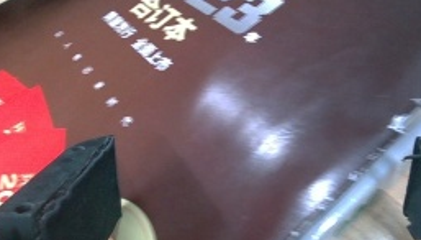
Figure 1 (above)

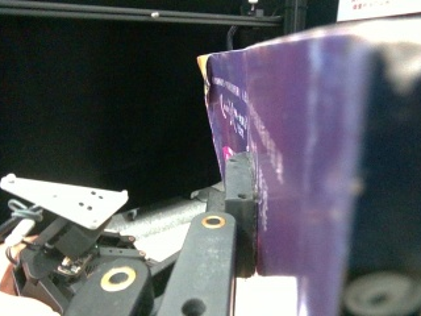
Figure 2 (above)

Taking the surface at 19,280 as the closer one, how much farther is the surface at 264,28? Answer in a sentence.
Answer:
The depth of the surface at 264,28 minus the depth of the surface at 19,280 comes out to 123.8 cm.
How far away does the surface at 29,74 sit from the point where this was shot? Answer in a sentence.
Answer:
The z-distance from the camera to the surface at 29,74 is 109.4 cm.
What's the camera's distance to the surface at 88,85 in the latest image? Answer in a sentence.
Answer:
From where the picture was taken, the surface at 88,85 in the latest image is about 120.6 cm away.
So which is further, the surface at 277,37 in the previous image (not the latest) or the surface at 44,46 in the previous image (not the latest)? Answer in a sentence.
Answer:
Checking the surface at 277,37 in the previous image (not the latest) against the surface at 44,46 in the previous image (not the latest), the farther from the camera turns out to be the surface at 44,46 in the previous image (not the latest).
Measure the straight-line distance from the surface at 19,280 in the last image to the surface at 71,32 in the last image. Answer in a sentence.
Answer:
The surface at 19,280 in the last image and the surface at 71,32 in the last image sit about 110.1 cm from each other.
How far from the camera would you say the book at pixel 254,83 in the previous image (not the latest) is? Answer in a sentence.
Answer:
Looking through the camera, the book at pixel 254,83 in the previous image (not the latest) is about 11.7 cm away.
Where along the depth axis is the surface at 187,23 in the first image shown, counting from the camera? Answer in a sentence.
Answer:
By my estimate, the surface at 187,23 in the first image shown is 14.6 cm from the camera.
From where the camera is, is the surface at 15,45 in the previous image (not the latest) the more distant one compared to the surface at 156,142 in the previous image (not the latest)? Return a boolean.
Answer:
true
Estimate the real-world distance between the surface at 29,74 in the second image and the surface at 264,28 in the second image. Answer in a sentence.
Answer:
The segment joining the surface at 29,74 in the second image and the surface at 264,28 in the second image has a length of 107.4 cm.
